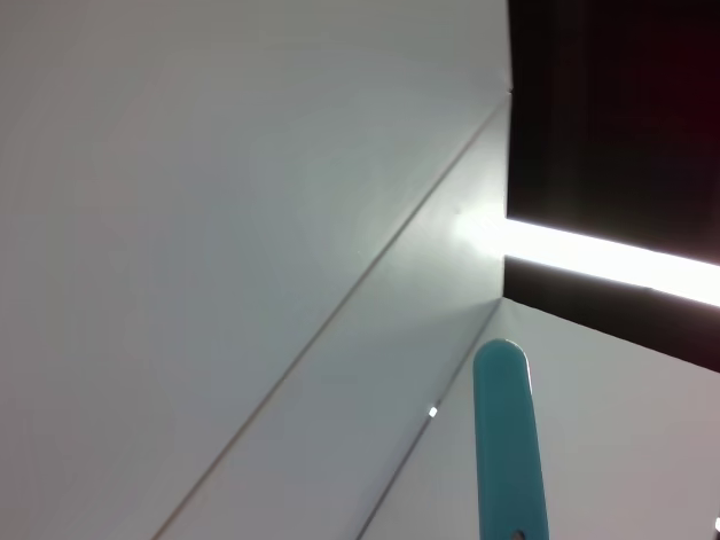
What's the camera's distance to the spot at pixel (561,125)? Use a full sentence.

Relative to the camera, the spot at pixel (561,125) sits at a depth of 3.14 m.

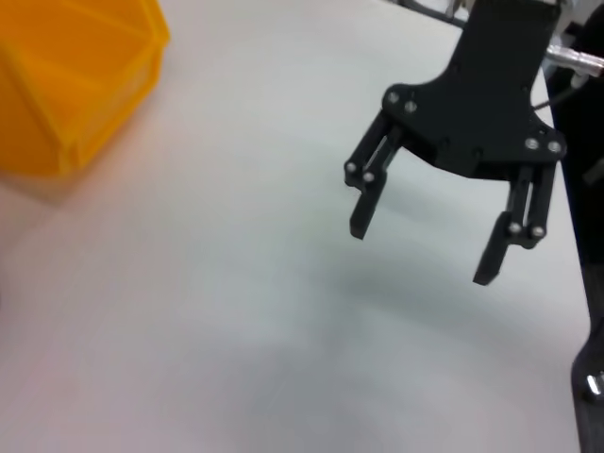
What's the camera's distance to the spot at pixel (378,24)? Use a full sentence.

Relative to the camera, the spot at pixel (378,24) sits at a depth of 0.64 m.

